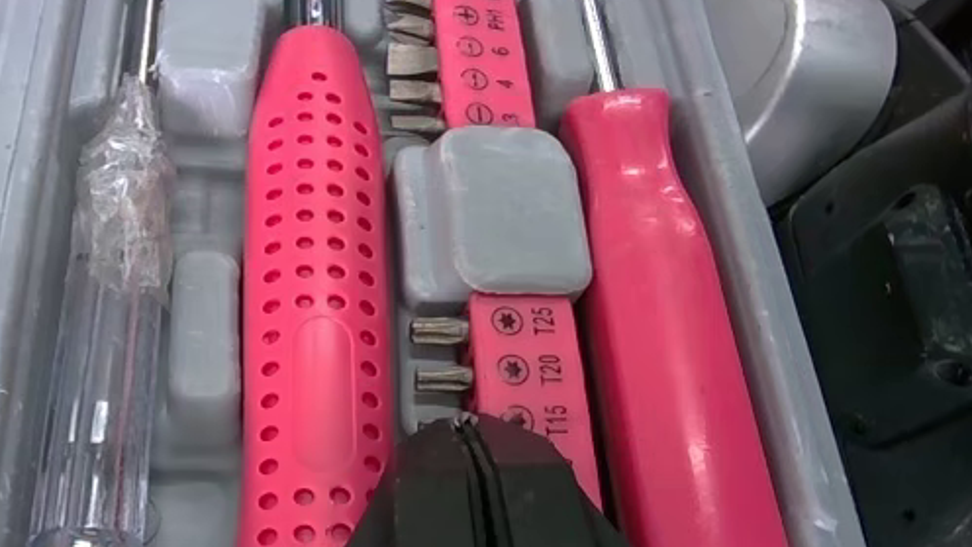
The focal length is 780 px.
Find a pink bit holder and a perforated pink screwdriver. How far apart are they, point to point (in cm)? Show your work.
Pink bit holder: at (483, 55), depth: about 12.5 cm
Perforated pink screwdriver: at (312, 340), depth: about 10.1 cm
Difference across the image: about 5.3 cm
Depth difference = 12.5 - 10.1 = 2.4 cm
Straight-line distance = sqrt(difference across the image^2 + depth difference^2) = sqrt(5.3^2 + 2.4^2) = 5.8 cm
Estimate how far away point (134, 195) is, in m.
0.102
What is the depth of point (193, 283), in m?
0.104
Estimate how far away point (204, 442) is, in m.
0.099
